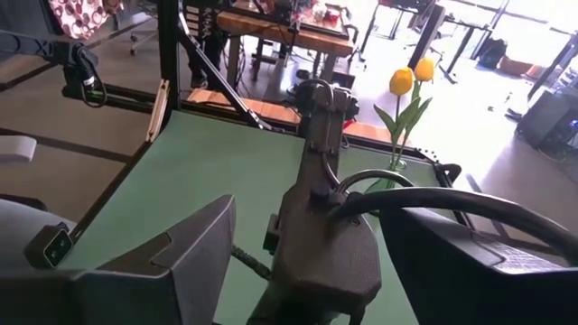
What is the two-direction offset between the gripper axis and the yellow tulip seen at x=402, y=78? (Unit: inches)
The move is 6.2 inches right and 0.7 inches up.
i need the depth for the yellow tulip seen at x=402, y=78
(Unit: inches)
Approximately 16.9 inches.
